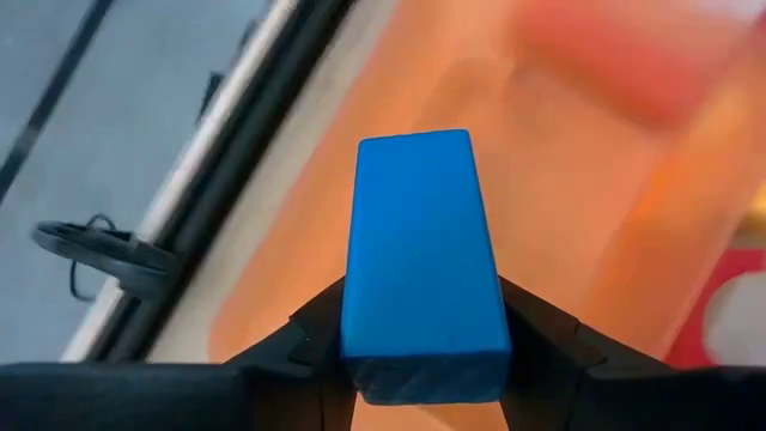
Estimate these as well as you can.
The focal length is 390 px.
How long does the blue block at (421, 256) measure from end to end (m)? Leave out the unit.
0.065

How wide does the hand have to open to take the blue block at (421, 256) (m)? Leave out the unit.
0.030

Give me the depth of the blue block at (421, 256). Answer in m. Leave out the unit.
0.080

